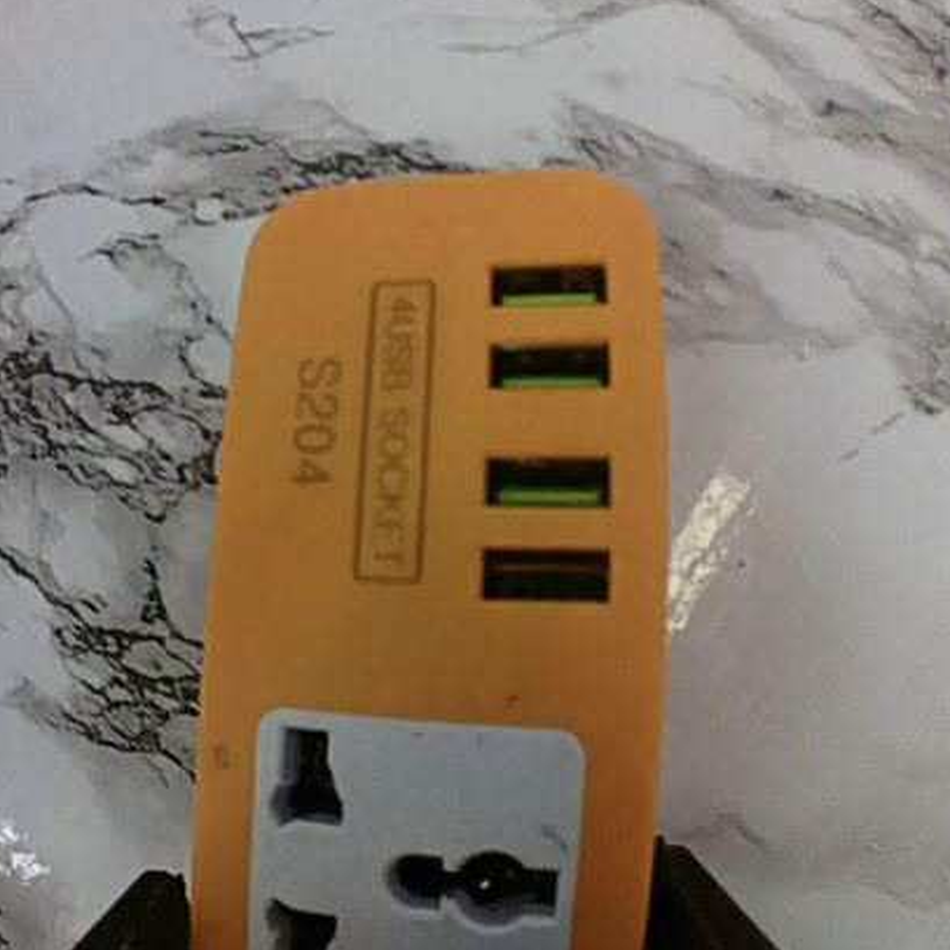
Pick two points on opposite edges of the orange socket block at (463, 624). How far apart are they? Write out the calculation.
True size ~ 4.9 cm
Edge pixels: (209, 612), (667, 635)
Size in pixels = sqrt((667 - 209)**2 + (635 - 612)**2) = 459 px
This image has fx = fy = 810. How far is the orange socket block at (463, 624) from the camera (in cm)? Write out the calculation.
Depth = focal length * true size / size in pixels = 810 * 4.9 / 459 = 8.6 cm
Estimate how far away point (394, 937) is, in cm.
7.6
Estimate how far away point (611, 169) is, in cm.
11.8
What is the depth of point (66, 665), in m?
0.12
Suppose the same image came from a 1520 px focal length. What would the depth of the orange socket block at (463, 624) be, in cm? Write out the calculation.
Depth = focal length * true size / size in pixels = 1520 * 4.9 / 459 = 16.2 cm
